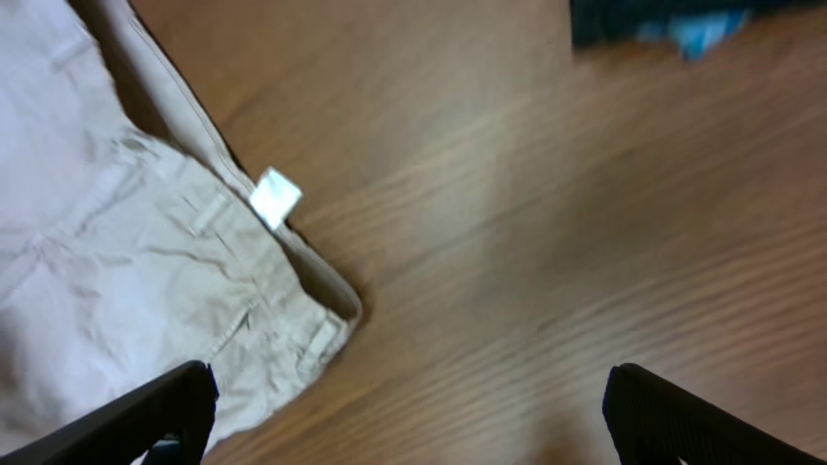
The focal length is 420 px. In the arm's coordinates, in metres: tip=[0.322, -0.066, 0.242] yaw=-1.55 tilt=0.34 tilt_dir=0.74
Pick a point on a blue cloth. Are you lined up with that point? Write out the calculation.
Blue cloth: pixel (699, 31)
Where the gripper would land: (481, 221)
Error right in the image: about 0.128 m
Error up in the image: about 0.126 m
Image right, in the arm's axes = (cos(yaw), sin(yaw)) = (cos(-1.55), sin(-1.55)) = (0.021, -1.000)
Image up, in the arm's axes = (-sin(yaw), cos(yaw)) = (1.000, 0.021)
Move = error right * image right + error up * image up = 0.128 * (0.021, -1.000) + 0.126 * (1.000, 0.021) = (0.129, -0.125) m
Target = tip + move = (0.322, -0.066) + (0.129, -0.125) = (0.451, -0.191) m
Distance to move = sqrt(0.129^2 + (-0.125)^2) = 0.180 m
Lined up (within 0.02 m)? 0.180 >= 0.02, so no
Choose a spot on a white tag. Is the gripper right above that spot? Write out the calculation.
White tag: pixel (277, 194)
Where the gripper would land: (481, 221)
Error right in the image: about -0.181 m
Error up in the image: about 0.016 m
Image right, in the arm's axes = (cos(yaw), sin(yaw)) = (cos(-1.55), sin(-1.55)) = (0.021, -1.000)
Image up, in the arm's axes = (-sin(yaw), cos(yaw)) = (1.000, 0.021)
Move = error right * image right + error up * image up = -0.181 * (0.021, -1.000) + 0.016 * (1.000, 0.021) = (0.012, 0.181) m
Target = tip + move = (0.322, -0.066) + (0.012, 0.181) = (0.334, 0.115) m
Distance to move = sqrt(0.012^2 + 0.181^2) = 0.181 m
Lined up (within 0.02 m)? 0.181 >= 0.02, so no
